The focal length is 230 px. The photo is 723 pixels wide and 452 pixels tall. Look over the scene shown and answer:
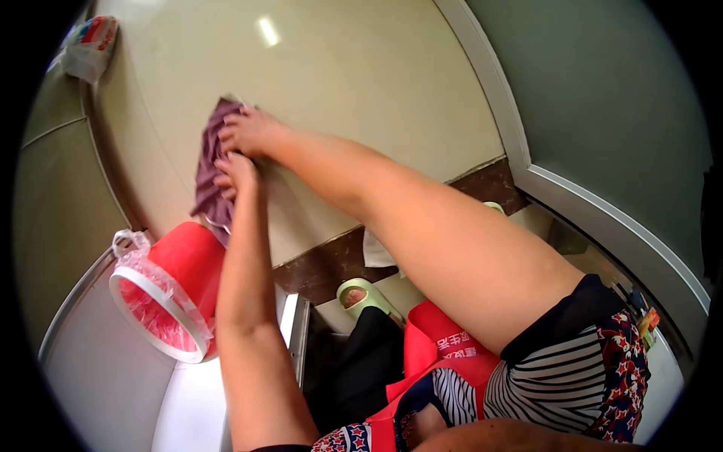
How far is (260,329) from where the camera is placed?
9.39 inches

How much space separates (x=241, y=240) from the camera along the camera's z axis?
0.952 feet

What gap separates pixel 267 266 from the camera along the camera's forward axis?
11.96 inches

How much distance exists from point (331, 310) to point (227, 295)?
42.6cm

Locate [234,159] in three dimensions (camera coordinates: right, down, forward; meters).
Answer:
(-0.244, -0.121, 0.366)

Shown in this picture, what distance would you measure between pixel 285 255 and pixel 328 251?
0.113 m

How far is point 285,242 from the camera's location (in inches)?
21.19

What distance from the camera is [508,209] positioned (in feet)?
1.778

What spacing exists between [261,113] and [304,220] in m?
0.251

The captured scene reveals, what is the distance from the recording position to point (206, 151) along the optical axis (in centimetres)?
39.4

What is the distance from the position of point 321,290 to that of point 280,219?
225 millimetres

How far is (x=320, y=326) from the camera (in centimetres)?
67.6

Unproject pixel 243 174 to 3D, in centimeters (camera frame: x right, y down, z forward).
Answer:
(-20.7, -8.5, 34.3)

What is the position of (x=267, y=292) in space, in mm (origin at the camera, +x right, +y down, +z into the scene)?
(-133, 90, 281)

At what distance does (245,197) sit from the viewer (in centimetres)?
32.7

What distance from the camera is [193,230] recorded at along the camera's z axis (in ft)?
1.471
